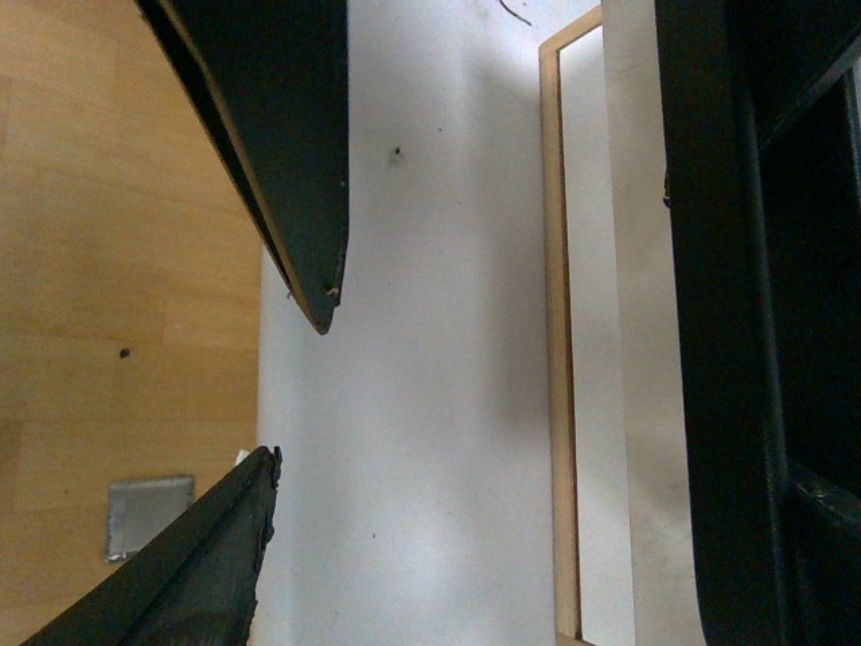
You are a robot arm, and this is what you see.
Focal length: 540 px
How far away from the fingertips is the light wood strip seen at <554, 334> in metres?
Answer:
About 0.216 metres straight-line.
